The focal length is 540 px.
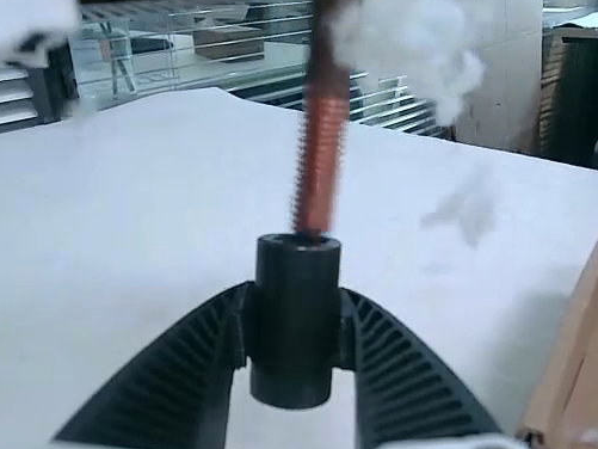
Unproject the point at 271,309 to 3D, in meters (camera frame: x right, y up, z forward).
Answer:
(-0.006, -0.019, 0.121)

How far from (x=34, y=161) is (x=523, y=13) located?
1.014 meters

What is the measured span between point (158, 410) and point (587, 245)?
288 millimetres

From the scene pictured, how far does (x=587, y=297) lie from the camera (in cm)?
19.2

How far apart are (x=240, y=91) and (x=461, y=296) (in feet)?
2.406

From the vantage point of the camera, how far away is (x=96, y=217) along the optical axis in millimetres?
364

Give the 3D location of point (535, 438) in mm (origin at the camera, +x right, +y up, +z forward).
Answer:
(59, -53, 134)

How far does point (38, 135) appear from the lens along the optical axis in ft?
1.796

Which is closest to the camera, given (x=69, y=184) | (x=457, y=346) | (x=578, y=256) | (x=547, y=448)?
(x=547, y=448)

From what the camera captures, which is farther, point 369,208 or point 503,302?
point 369,208

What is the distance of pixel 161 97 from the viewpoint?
0.690 meters

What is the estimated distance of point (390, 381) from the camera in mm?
95

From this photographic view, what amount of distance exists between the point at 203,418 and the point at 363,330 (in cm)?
3.9

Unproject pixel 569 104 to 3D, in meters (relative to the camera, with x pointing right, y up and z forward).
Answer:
(0.711, 0.315, 1.394)

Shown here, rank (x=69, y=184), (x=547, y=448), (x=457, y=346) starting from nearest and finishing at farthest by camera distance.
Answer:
(x=547, y=448)
(x=457, y=346)
(x=69, y=184)

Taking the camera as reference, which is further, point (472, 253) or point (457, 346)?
point (472, 253)

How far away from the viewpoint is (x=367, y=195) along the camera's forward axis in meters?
0.382

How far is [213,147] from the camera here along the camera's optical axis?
19.43 inches

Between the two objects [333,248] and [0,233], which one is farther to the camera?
[0,233]

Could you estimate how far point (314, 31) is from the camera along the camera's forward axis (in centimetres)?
10.9

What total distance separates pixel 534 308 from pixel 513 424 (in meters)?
0.077

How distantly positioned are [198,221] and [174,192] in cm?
5.6

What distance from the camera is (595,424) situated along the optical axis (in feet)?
0.611
